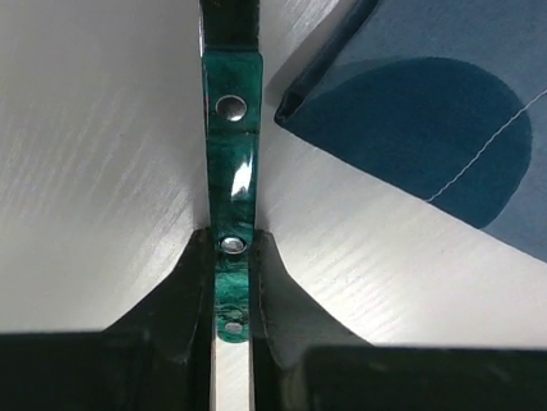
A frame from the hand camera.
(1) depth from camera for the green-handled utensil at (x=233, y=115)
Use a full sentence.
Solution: The scene depth at the green-handled utensil at (x=233, y=115) is 4 inches.
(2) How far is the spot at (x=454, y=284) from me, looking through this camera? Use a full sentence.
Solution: Measured from the camera, the spot at (x=454, y=284) is 7 inches away.
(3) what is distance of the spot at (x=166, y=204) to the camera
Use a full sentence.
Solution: From the viewpoint of this photo, the spot at (x=166, y=204) is 5 inches away.
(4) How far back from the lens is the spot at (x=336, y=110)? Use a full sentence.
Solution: The camera sees the spot at (x=336, y=110) at a depth of 4 inches.
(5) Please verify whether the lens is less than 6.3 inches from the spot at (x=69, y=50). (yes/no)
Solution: yes
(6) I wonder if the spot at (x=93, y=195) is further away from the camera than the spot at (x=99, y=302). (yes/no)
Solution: no
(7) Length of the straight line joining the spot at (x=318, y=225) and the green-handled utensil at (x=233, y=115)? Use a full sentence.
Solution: A string stretched from the spot at (x=318, y=225) to the green-handled utensil at (x=233, y=115) would measure 2 inches.
